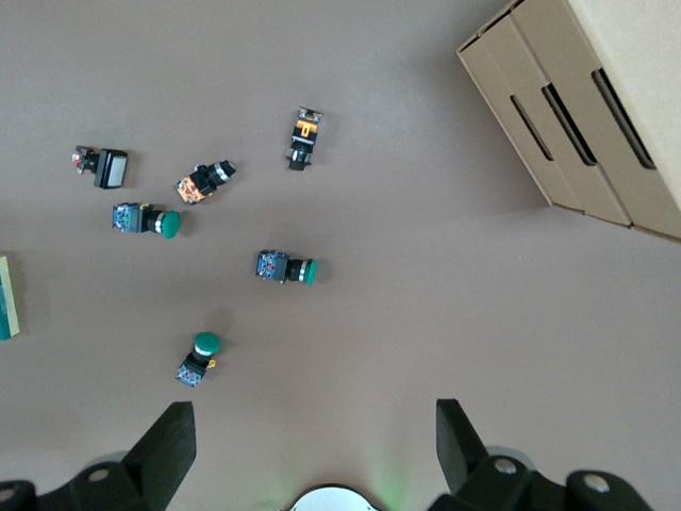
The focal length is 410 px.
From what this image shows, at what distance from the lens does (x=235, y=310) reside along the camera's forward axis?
0.606m

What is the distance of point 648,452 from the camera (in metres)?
0.668

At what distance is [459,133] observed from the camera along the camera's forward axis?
0.538 m

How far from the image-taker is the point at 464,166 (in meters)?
0.550

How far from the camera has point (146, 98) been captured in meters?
0.528

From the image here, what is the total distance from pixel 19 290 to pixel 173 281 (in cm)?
23.0

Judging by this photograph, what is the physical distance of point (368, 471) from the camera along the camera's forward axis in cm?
68.1

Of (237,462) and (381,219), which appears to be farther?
(237,462)

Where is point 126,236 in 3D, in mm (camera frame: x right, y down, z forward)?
(-306, -29, 577)

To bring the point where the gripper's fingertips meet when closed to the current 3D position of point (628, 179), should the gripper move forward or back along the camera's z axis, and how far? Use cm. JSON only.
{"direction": "forward", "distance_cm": 18.6}

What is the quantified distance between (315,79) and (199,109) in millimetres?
155

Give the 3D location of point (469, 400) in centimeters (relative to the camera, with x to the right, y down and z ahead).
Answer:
(19.9, 22.6, 64.5)

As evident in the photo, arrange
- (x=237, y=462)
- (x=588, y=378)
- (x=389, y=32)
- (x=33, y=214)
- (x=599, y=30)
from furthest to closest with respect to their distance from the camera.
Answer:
(x=237, y=462) → (x=588, y=378) → (x=33, y=214) → (x=389, y=32) → (x=599, y=30)

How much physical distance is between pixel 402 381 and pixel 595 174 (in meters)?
0.394

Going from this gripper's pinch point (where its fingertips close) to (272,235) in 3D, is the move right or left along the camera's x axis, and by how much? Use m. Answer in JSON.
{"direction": "left", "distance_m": 0.087}

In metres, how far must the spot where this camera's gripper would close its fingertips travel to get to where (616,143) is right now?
0.326

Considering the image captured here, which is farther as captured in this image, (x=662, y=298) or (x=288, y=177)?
(x=662, y=298)

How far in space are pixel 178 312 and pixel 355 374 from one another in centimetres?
28.3

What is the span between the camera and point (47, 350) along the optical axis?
24.63 inches

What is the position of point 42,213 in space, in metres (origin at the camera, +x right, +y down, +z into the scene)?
(-0.420, -0.061, 0.569)

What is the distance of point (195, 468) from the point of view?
682 mm

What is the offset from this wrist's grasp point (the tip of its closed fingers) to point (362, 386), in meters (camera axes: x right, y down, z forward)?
(0.041, 0.142, 0.476)

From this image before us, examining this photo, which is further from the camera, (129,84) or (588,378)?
(588,378)

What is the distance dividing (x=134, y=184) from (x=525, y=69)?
1.619 ft

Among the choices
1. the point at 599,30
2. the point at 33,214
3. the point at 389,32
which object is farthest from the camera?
the point at 33,214

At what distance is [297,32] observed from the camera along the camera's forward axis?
1.664 feet

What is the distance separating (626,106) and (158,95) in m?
0.511
